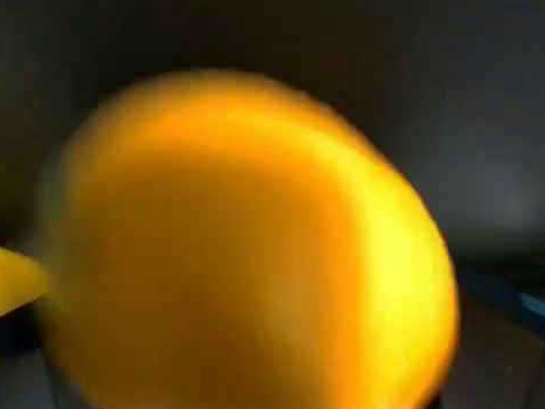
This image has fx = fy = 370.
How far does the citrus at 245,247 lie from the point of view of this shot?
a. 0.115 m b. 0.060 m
b
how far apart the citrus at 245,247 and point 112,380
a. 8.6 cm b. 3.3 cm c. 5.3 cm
b
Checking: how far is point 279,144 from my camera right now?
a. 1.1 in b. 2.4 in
b
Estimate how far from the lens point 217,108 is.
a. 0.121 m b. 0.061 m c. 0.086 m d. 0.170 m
b
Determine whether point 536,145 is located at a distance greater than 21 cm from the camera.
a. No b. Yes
a
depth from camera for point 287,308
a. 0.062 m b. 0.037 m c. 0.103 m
a
